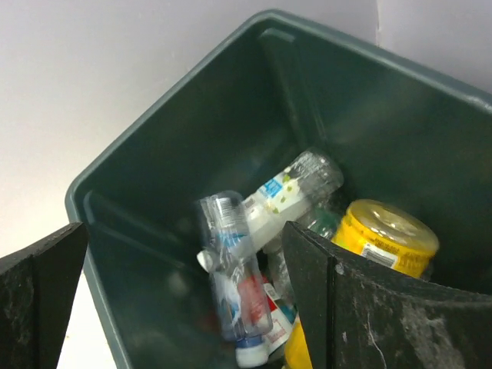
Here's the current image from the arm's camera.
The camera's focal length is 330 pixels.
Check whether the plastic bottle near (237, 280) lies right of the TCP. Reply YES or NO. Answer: YES.
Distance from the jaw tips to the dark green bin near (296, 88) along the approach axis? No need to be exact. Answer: About 22 cm.
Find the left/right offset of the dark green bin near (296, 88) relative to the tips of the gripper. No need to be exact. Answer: 11 cm to the right, roughly.
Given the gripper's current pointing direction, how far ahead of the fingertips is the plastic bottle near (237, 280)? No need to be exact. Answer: That'd be 7 cm.
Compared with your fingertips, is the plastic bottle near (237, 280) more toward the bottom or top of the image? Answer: The plastic bottle near (237, 280) is closer to the bottom edge than the fingertips.
